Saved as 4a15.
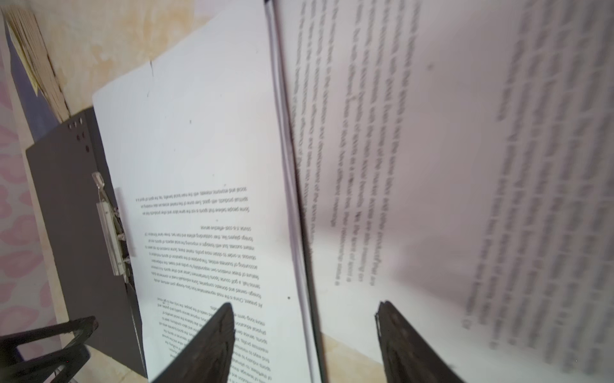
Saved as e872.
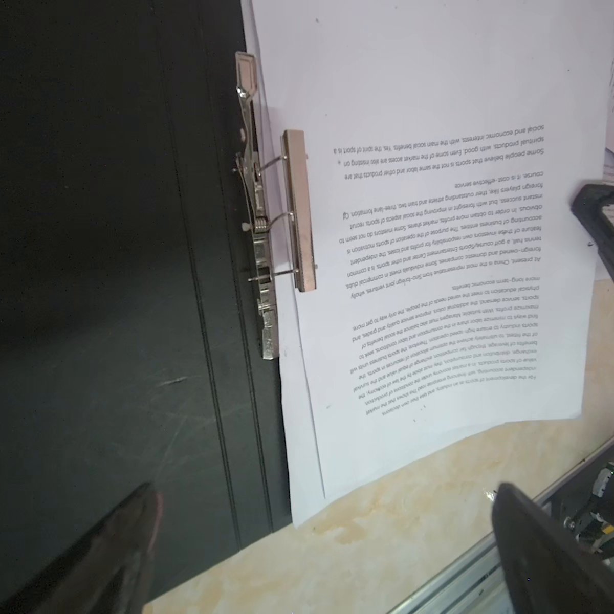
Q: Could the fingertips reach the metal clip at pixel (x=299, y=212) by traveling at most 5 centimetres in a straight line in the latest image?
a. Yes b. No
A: b
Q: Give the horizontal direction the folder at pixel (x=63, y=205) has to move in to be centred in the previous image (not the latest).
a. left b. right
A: b
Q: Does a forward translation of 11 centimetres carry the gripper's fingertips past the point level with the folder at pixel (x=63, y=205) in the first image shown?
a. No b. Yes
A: a
